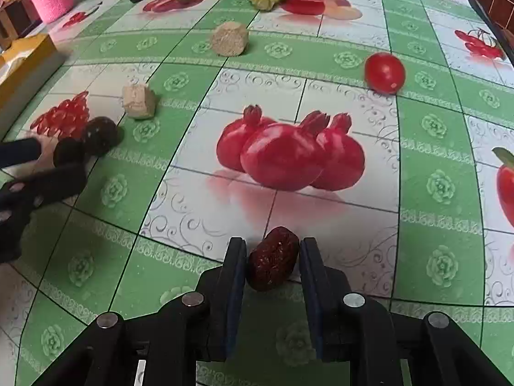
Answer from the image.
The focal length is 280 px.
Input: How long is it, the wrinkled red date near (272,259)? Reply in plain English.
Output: I'd guess 0.030 metres.
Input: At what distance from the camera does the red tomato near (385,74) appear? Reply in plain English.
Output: Close to 0.171 metres.
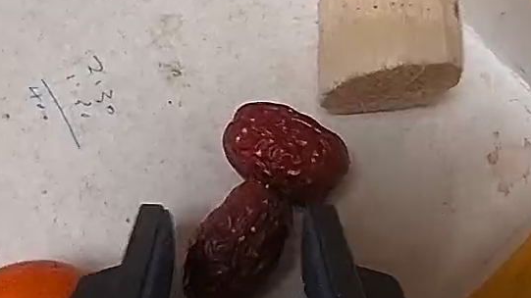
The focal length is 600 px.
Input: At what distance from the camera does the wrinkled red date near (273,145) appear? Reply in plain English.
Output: Close to 0.134 metres.
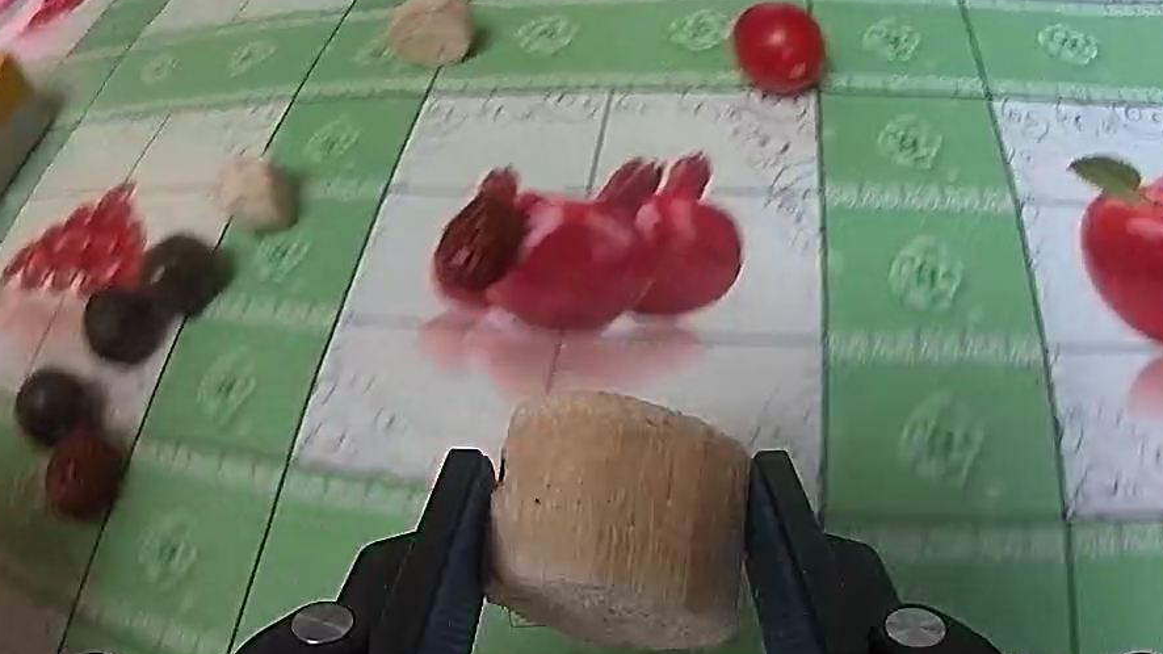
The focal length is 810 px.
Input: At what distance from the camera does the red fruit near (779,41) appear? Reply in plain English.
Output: Close to 0.235 metres.
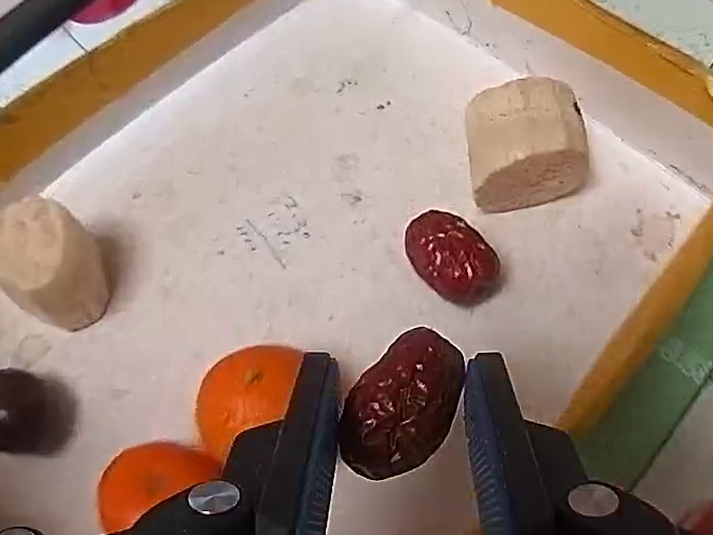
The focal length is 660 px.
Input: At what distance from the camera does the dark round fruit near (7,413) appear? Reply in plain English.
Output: Close to 0.155 metres.
